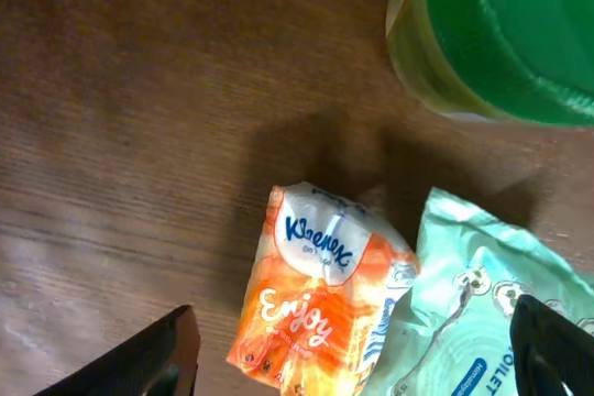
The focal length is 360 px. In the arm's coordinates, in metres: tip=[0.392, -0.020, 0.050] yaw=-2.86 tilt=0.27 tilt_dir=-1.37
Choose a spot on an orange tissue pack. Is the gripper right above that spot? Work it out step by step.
Orange tissue pack: at (318, 292)
Where the gripper would land: (341, 281)
Gap right in the image ≈ -0.008 m
Gap up in the image ≈ -0.005 m
Image right, in the arm's axes = (cos(yaw), sin(yaw)) = (cos(-2.86), sin(-2.86)) = (-0.961, -0.278)
Image up, in the arm's axes = (-sin(yaw), cos(yaw)) = (0.278, -0.961)
Move = gap right × image right + gap up × image up = -0.008 × (-0.961, -0.278) + (-0.005) × (0.278, -0.961) = (0.006, 0.007) m
New position = tip + move = (0.392, -0.020) + (0.006, 0.007) = (0.398, -0.013) m
Length of the move = √(0.006² + 0.007²) = 0.009 m
Lined up (within 0.02 m)? 0.009 < 0.02, so yes
